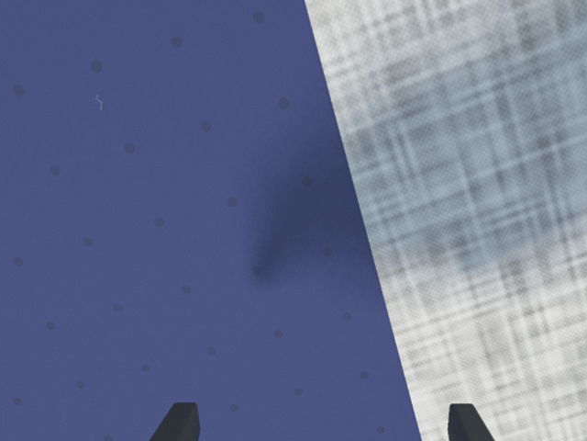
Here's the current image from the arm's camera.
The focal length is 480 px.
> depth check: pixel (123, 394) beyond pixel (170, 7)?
yes
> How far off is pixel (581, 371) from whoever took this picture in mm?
around 180 millimeters
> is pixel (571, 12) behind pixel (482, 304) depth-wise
no
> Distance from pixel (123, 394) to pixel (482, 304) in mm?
around 143 millimeters
